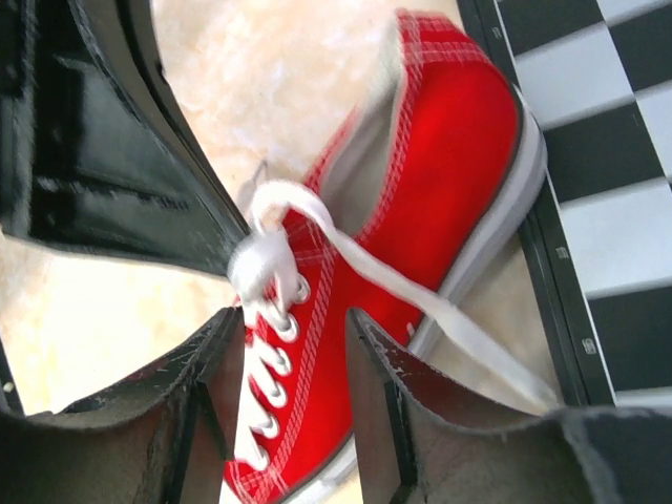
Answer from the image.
Someone meant to say 'the right one' of the white shoelace at pixel (261,265) and the red canvas shoe at pixel (422,184), as the camera sees them, but said 'the left one' by mistake. Which did they intend, the red canvas shoe at pixel (422,184) or the white shoelace at pixel (261,265)?
a: the red canvas shoe b: the white shoelace
Answer: a
If you rotated this photo by 180 degrees, would the red canvas shoe at pixel (422,184) be the lower of the two, compared with the white shoelace at pixel (261,265)?
a: no b: yes
Answer: b
Scanning the image like a line of Arabic text, which would you come to first, the white shoelace at pixel (261,265) or the red canvas shoe at pixel (422,184)?
a: the red canvas shoe b: the white shoelace
Answer: a
Scanning the photo bottom row first and moving up, which gets encountered earlier, the red canvas shoe at pixel (422,184) or the white shoelace at pixel (261,265)?
a: the white shoelace b: the red canvas shoe
Answer: a
